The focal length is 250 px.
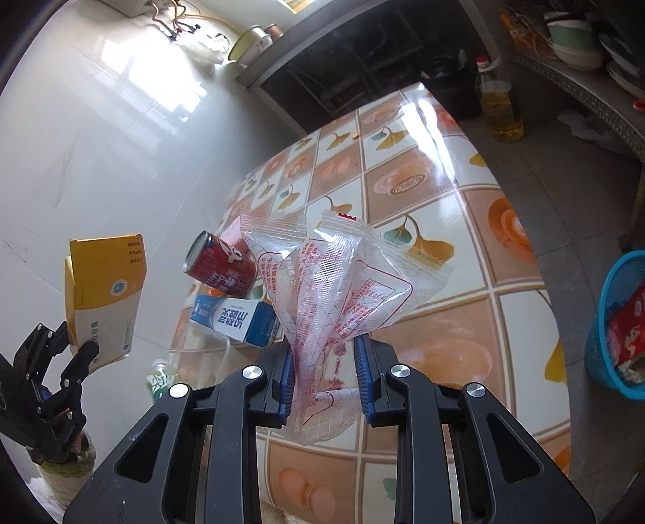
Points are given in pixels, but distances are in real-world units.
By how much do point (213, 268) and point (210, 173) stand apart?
537 mm

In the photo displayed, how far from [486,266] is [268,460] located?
0.778 ft

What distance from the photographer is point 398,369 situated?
0.08 m

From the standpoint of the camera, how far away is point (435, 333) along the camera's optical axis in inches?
5.83

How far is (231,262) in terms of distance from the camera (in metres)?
0.31

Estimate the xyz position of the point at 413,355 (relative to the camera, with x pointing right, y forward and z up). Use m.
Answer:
(0.055, 0.150, -0.058)

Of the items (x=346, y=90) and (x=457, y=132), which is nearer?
(x=457, y=132)

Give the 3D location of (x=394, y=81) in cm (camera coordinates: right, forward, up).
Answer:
(34.8, 103.3, 99.5)

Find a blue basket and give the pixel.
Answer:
[616,323]

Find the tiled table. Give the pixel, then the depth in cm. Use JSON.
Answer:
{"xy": [462, 250], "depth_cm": 16.4}

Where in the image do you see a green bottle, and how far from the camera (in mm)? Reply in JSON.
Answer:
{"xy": [161, 381], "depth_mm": 272}

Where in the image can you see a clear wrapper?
(331, 282)

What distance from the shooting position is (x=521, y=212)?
57.1 centimetres

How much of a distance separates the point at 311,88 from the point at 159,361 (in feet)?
5.11

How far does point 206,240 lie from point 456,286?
0.916 feet

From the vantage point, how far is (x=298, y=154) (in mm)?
499

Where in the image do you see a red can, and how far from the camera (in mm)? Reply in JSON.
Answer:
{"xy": [219, 262], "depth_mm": 294}

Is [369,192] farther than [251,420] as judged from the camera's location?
Yes

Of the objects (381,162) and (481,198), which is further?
(381,162)

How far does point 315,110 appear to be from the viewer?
1264 mm

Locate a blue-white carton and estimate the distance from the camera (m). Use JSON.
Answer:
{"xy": [238, 318], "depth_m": 0.247}

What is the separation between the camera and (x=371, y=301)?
107 millimetres

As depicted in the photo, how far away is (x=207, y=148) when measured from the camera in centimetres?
68.3
